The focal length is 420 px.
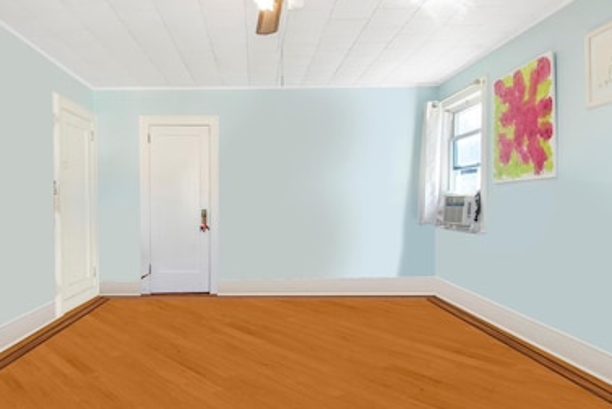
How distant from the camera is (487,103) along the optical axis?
4.38m

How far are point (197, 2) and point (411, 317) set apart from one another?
3.48 metres

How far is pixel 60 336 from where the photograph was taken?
3.46m

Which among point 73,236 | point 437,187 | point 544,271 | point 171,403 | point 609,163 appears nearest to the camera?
point 171,403

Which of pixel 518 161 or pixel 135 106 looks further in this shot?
pixel 135 106

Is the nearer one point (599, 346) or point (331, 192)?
point (599, 346)

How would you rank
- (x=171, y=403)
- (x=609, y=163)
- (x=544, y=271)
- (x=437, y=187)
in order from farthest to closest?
(x=437, y=187) → (x=544, y=271) → (x=609, y=163) → (x=171, y=403)

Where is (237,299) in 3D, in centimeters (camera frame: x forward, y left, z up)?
(503, 84, -114)

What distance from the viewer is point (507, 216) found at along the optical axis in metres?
4.09

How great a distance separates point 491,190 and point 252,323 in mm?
2647

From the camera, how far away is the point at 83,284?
4.57 meters

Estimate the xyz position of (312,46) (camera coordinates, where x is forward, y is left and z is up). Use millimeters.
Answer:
(3894, -35, 1444)

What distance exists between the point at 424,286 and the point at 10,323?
450 centimetres

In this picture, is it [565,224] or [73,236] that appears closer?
[565,224]

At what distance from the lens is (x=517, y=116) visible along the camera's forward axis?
391 centimetres

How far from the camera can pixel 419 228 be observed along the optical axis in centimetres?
553

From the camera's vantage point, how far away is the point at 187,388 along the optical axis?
8.41ft

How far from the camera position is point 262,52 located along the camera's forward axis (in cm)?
399

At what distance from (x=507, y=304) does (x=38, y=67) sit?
480cm

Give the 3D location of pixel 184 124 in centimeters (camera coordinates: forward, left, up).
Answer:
(516, 155, 101)

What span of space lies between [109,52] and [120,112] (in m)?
1.39

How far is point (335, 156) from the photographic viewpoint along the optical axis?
5.40m

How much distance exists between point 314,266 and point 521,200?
96.3 inches
